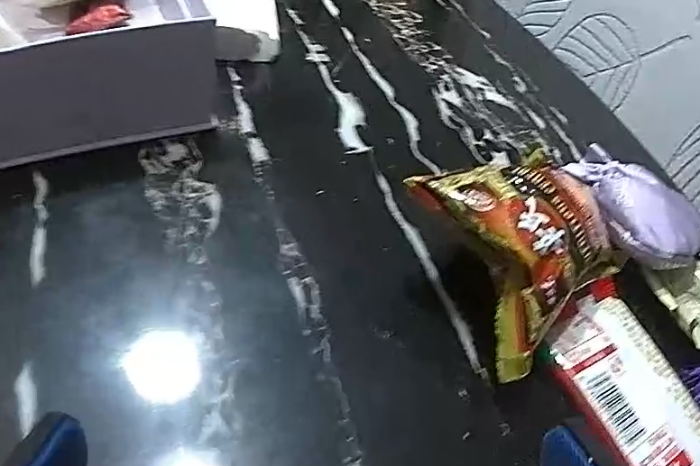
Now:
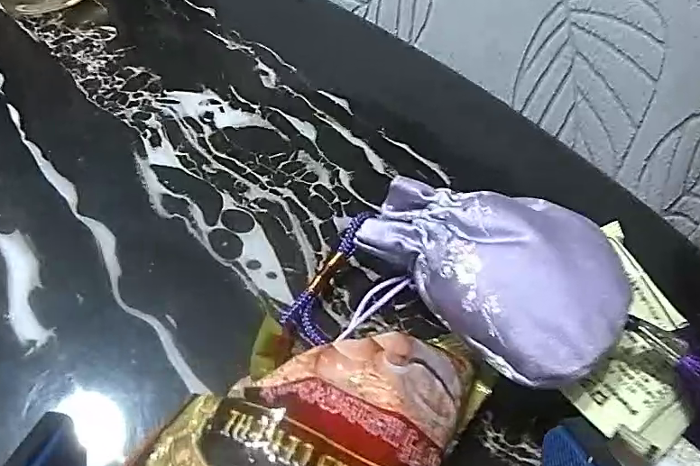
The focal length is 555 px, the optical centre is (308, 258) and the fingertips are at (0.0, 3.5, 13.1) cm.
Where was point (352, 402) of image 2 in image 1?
[573, 186]
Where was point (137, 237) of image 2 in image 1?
[429, 129]
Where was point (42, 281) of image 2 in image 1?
[366, 123]
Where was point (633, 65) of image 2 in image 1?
out of view
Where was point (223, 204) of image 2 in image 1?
[484, 135]
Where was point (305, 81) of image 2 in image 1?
[542, 97]
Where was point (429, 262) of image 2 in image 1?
[603, 181]
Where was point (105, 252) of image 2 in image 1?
[409, 126]
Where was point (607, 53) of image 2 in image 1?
out of view
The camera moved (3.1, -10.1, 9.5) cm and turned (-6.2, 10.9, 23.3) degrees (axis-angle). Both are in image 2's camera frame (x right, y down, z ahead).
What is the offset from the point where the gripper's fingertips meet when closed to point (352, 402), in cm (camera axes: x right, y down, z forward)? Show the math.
Match in image 1: (573, 186)
Lens distortion: too large to triangulate
Depth by eye ≈ 10.2 cm
Right of the camera = (x - centre x) · depth / focal length = (352 - 308) · 10.2 / 555 = 0.8 cm
Down from the camera = (y - centre y) · depth / focal length = (402 - 258) · 10.2 / 555 = 2.6 cm
From the fingertips = (right, down, depth) - fingertips = (0.8, 2.6, 10.2) - (0.0, 3.5, 13.1) = (0.8, -0.9, -2.9) cm
Would closing now pinch that exact spot? maybe
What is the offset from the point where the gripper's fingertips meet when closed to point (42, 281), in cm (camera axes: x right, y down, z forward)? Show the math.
Match in image 1: (366, 123)
Lens distortion: significant, but it mostly cancels in the depth
With the camera's turn undone = (366, 123) rotated by (6.2, -10.9, -23.3) degrees = (190, 67)
Shift in y = 67 - 281 = -214 px
Pixels from centre = 67 - 258 = -191 px
Depth = (focal length · move down - pixels from centre · move ahead) / shift = (555 · (-10.1) - (-191) · 9.5) / (-214) = (-5605.5 - (-1814.5)) / (-214) = -3791 / (-214) = 17.7 cm
Right of the camera ≈ -9.2 cm
Down from the camera ≈ 0.8 cm
From the fingertips = (right, down, depth) - fingertips = (-9.2, 0.8, 17.7) - (0.0, 3.5, 13.1) = (-9.2, -2.7, 4.6) cm
Would closing now pinch that exact spot? no
